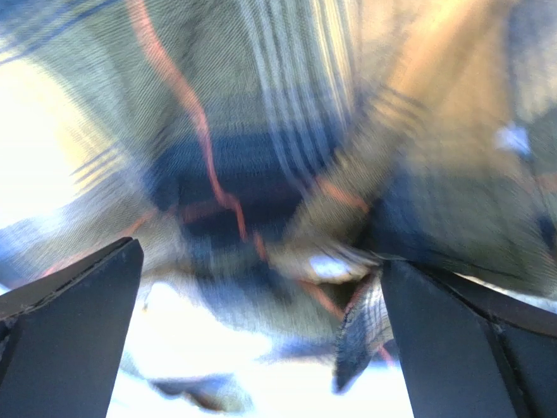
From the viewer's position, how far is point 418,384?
113mm

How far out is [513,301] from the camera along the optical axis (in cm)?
9.1

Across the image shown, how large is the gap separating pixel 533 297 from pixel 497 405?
6.3 cm

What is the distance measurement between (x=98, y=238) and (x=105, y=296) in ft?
0.137

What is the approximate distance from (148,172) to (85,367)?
60mm

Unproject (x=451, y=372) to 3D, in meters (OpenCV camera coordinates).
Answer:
(0.039, 0.037, 0.094)

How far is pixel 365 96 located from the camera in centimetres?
10.3

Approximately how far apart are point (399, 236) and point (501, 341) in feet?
0.183

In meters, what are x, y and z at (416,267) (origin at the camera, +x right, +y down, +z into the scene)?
(0.039, 0.017, 0.117)

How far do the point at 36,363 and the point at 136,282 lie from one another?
6.4cm

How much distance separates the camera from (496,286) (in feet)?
0.408

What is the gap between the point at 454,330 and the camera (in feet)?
0.301

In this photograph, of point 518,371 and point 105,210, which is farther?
point 105,210

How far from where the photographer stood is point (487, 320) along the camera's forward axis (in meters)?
0.080

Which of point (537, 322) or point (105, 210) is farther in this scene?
point (105, 210)

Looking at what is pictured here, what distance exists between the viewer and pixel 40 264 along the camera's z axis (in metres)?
0.155

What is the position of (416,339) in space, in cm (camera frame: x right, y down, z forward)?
(3.8, 3.6, 11.4)

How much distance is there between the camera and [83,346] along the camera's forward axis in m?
0.101

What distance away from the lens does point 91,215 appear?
5.57 inches
